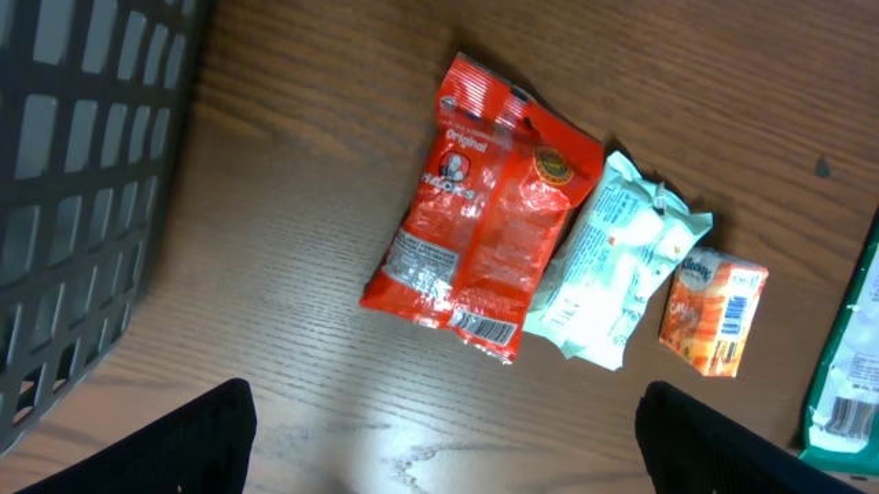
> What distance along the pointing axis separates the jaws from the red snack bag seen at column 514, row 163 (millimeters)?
182
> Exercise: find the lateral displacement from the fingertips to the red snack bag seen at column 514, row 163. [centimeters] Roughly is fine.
right 4
